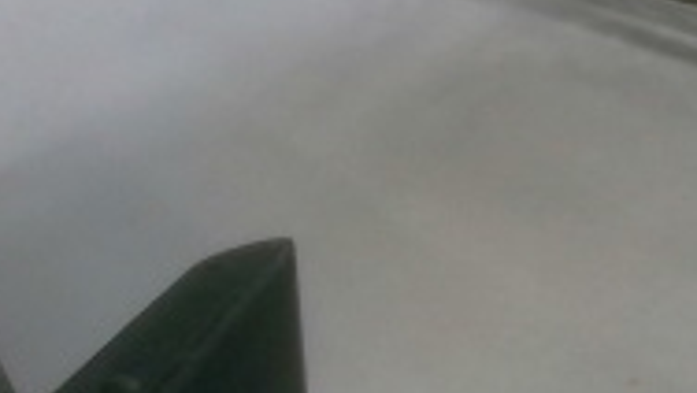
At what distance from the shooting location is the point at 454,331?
0.220m

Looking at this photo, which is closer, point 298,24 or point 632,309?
point 632,309

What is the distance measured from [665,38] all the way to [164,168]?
0.194 m

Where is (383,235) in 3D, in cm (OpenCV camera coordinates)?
(1.2, 1.2, 25.6)

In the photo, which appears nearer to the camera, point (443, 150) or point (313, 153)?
point (443, 150)

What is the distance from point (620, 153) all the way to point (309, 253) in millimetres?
103

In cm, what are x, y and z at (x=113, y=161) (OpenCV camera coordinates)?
(-9.2, -1.4, 35.0)

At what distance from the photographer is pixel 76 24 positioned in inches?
17.81

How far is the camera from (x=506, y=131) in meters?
0.263

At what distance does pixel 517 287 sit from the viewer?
0.721 ft

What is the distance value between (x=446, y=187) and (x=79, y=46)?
0.247 meters

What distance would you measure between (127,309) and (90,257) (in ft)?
0.125

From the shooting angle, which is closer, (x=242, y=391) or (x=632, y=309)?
(x=242, y=391)

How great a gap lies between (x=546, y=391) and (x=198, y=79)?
0.742ft

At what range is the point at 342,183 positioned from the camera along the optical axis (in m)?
0.281

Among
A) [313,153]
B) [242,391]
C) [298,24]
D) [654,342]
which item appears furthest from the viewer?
[298,24]

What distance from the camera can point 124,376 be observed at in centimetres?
7.3

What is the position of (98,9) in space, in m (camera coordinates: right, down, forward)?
(-0.125, -0.096, 0.453)

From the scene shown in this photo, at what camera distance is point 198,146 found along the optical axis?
33.2 centimetres

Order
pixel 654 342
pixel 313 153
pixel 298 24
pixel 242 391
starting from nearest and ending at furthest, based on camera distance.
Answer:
pixel 242 391 → pixel 654 342 → pixel 313 153 → pixel 298 24

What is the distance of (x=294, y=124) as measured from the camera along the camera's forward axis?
316mm

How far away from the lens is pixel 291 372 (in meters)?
0.095
